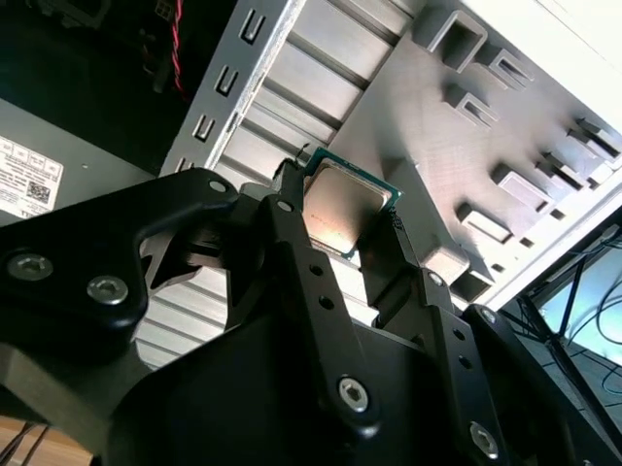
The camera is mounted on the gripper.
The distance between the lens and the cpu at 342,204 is 148mm.
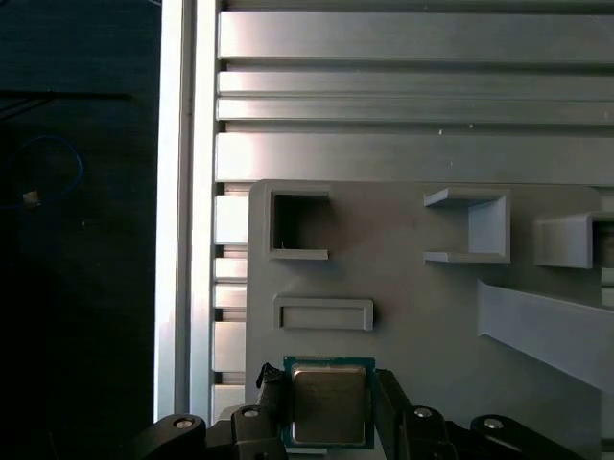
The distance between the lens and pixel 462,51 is 242mm.
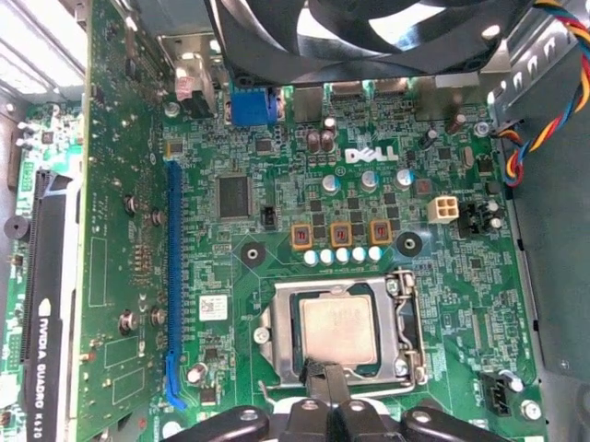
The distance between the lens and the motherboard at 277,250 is 177mm.
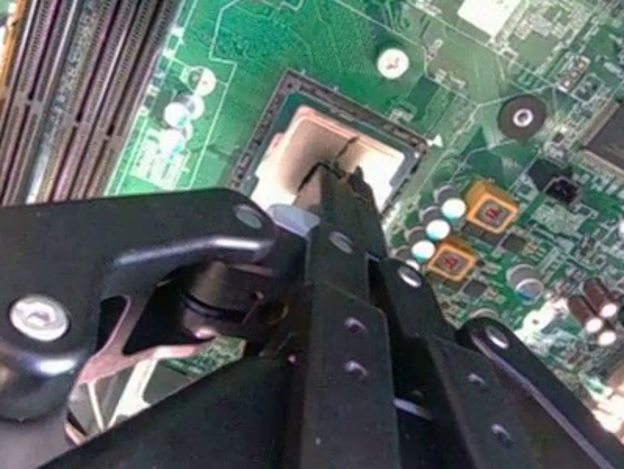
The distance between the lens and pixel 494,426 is 87mm.
